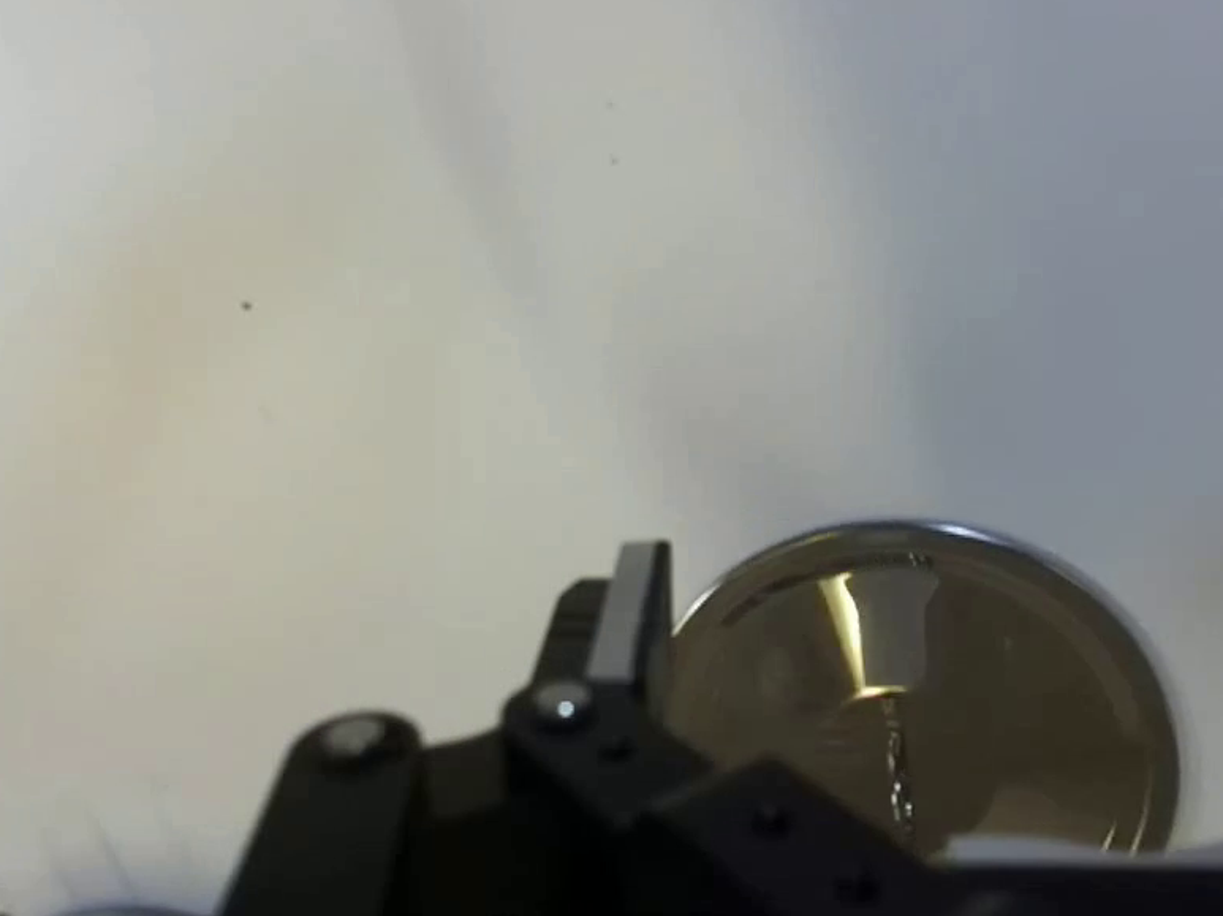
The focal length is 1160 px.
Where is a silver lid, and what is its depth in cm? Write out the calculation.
Location: (901, 657)
Edges: (715, 585), (1178, 791)
Size in the image = sqrt((1178 - 715)**2 + (791 - 585)**2) = 507 px
True size ~ 9.4 cm
Depth = focal length * true size / size in the image = 1160 * 9.4 / 507 = 21.5 cm
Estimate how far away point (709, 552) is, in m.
0.216
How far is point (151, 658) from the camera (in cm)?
23.8
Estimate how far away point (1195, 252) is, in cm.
19.0
